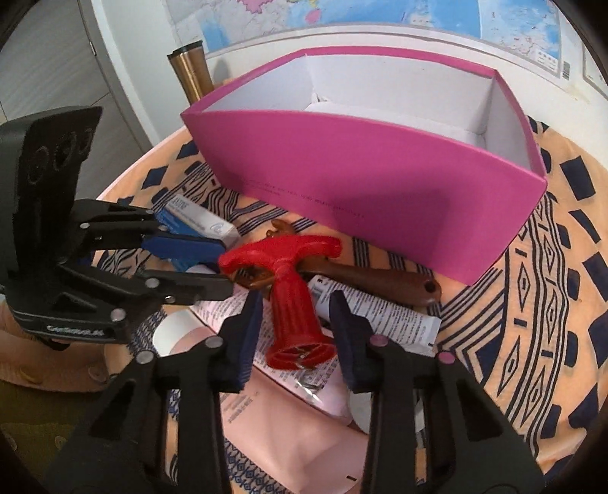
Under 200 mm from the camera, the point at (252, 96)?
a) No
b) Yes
a

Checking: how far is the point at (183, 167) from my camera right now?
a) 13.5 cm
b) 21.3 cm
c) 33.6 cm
c

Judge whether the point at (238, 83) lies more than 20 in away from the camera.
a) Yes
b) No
b

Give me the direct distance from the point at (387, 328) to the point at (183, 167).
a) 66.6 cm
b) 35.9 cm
b

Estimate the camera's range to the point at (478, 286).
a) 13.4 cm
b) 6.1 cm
a

